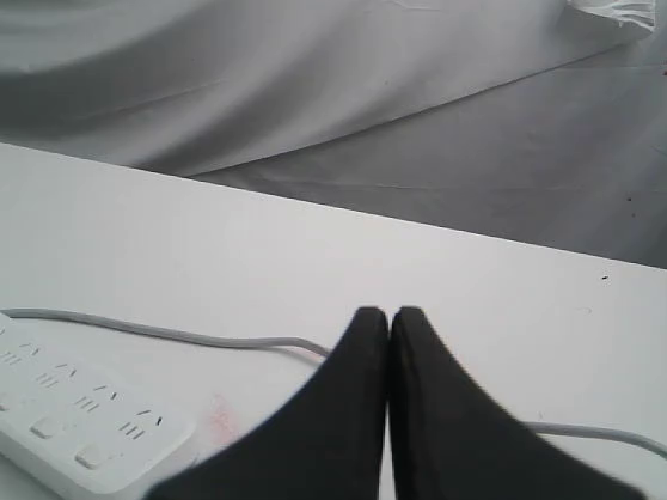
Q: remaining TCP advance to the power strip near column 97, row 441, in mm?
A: About 181 mm
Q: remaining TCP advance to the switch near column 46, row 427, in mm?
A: About 194 mm
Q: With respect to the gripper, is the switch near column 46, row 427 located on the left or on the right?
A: Left
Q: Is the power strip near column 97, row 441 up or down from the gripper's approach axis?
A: Down
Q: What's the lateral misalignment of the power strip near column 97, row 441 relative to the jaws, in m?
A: 0.166 m left
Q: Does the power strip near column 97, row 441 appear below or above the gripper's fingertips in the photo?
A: Below
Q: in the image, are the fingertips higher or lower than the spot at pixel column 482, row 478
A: Higher
